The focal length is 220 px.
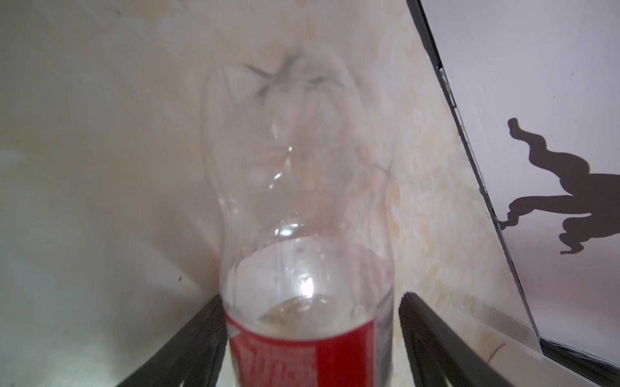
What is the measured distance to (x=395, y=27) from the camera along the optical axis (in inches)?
5.46

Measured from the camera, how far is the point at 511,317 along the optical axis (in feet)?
1.162

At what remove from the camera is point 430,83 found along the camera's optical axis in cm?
16.5

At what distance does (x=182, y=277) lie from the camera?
87mm

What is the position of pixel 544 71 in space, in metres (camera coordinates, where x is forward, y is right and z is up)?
(0.169, 0.182, 0.084)

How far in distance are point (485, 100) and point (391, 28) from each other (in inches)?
5.37

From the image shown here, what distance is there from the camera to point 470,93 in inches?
8.18

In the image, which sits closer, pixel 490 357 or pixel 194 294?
pixel 194 294

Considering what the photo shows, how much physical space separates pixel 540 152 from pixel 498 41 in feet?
0.405

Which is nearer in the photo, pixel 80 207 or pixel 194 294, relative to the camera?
pixel 80 207

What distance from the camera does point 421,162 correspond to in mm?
169

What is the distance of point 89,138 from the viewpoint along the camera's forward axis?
2.71 inches

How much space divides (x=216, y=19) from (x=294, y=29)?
1.39 inches

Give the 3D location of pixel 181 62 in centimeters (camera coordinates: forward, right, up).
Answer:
(8.0, -4.8, 4.3)

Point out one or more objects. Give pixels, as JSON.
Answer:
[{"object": "clear plastic bottle", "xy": [302, 207]}]

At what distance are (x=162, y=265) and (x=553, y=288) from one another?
1.972 ft

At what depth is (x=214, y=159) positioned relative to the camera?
0.089m

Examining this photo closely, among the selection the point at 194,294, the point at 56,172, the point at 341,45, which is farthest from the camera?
the point at 341,45
